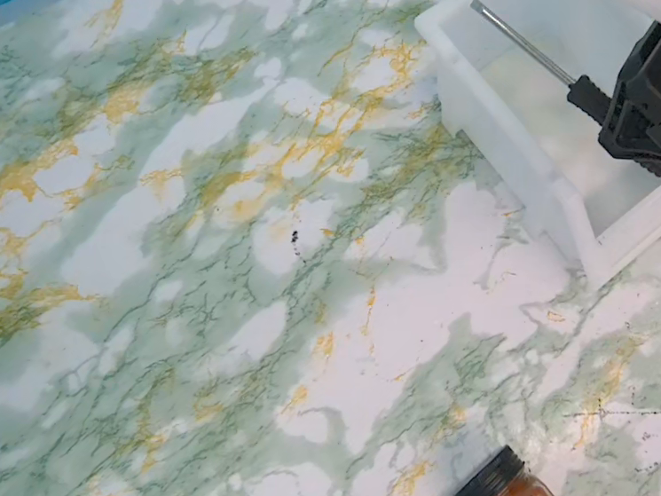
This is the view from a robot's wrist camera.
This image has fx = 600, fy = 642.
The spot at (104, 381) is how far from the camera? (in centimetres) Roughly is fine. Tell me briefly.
About 40 centimetres.
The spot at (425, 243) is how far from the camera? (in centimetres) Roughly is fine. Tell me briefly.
About 39 centimetres.
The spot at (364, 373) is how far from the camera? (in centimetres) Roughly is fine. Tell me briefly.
About 37 centimetres.
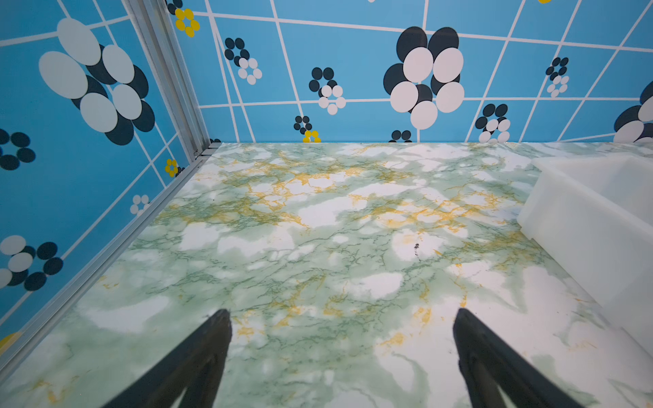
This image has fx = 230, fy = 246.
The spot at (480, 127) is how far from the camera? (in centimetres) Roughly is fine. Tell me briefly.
About 50 centimetres.
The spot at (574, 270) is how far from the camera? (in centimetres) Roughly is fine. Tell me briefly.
About 22 centimetres.
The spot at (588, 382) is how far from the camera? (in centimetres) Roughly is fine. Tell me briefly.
About 16 centimetres.
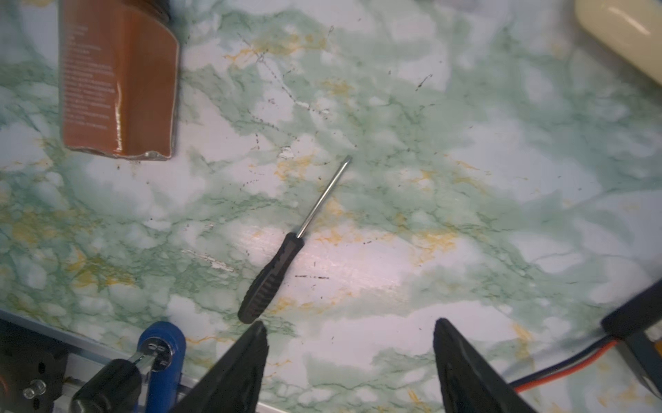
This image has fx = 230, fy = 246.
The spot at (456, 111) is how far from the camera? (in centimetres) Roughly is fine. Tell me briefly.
About 17 centimetres.
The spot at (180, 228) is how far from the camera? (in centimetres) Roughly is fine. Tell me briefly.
About 19 centimetres.
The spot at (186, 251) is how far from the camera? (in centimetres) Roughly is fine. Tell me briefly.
About 19 centimetres.
